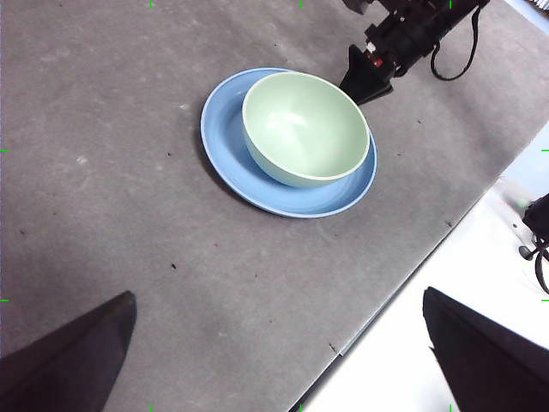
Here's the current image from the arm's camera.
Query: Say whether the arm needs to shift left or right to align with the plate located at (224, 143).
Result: left
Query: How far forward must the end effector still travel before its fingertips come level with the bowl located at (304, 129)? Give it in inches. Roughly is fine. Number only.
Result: 14
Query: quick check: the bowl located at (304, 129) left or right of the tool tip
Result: right
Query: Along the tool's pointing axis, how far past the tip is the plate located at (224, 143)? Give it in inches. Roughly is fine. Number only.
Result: 12
